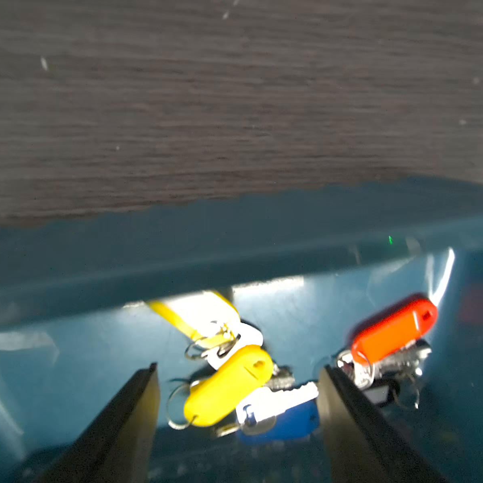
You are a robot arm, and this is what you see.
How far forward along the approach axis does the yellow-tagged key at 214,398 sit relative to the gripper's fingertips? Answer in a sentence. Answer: The axial distance from the jaws to the yellow-tagged key at 214,398 is 1.7 cm.
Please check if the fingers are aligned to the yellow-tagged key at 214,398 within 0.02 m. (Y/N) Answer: N
